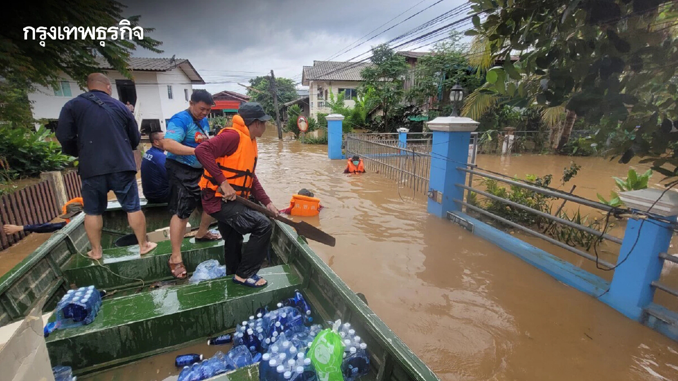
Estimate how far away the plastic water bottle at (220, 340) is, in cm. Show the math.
Endpoints: (207, 342), (232, 337)
Actual size ≈ 17.7 cm
Size in pixels = √((232 - 207)² + (342 - 337)²) = 25 px
Focal length ≈ 330 px
Distance = focal length · actual size / size in pixels = 330 · 17.7 / 25 = 233.6 cm
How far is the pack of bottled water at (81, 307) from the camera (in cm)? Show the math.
Endpoints: (56, 307), (100, 307)
Actual size ≈ 27.9 cm
Size in pixels = 100 - 56 = 44 px
Distance = focal length · actual size / size in pixels = 330 · 27.9 / 44 = 209.2 cm
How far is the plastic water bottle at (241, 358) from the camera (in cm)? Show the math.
Endpoints: (226, 362), (251, 353)
Actual size ≈ 16.2 cm
Size in pixels = √((251 - 226)² + (362 - 353)²) = 27 px
Distance = focal length · actual size / size in pixels = 330 · 16.2 / 27 = 198.0 cm
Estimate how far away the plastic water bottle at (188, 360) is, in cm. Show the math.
Endpoints: (174, 362), (203, 358)
Actual size ≈ 18.0 cm
Size in pixels = √((203 - 174)² + (362 - 358)²) = 29 px
Distance = focal length · actual size / size in pixels = 330 · 18.0 / 29 = 204.8 cm
